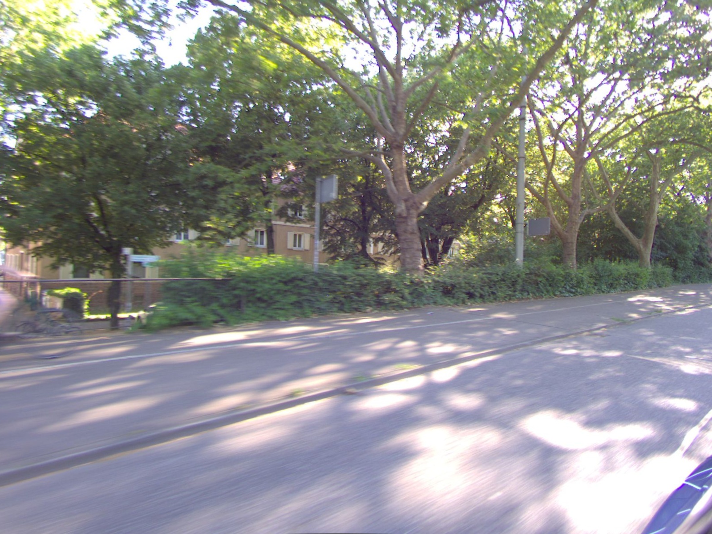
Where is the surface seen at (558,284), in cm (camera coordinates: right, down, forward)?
(886, 71, 1973)

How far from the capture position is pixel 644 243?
95.7 ft

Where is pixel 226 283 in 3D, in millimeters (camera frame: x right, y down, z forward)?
(-2912, 363, 9824)

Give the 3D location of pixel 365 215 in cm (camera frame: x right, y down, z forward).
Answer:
(67, -362, 3229)

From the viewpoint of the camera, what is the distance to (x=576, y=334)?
34.0ft

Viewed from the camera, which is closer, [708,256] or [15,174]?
[15,174]

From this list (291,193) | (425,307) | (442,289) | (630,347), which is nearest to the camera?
(630,347)

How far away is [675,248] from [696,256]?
19.4 feet

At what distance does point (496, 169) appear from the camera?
1098 inches

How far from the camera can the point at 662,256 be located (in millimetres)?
37411

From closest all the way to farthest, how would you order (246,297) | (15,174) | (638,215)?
(246,297), (15,174), (638,215)

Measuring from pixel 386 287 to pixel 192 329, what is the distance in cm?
652

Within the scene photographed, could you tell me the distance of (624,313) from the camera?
45.4ft

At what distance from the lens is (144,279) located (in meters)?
8.61

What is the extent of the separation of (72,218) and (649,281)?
31821 mm

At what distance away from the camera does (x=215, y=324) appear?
9.20 m

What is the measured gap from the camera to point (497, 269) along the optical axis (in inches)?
661

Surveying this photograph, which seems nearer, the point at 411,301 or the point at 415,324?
the point at 415,324

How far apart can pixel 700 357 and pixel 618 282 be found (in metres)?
18.8

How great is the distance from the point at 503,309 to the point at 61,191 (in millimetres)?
15346

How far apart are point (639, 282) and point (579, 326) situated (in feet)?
59.6

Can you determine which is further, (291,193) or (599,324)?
(291,193)

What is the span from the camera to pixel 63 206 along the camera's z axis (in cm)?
1557
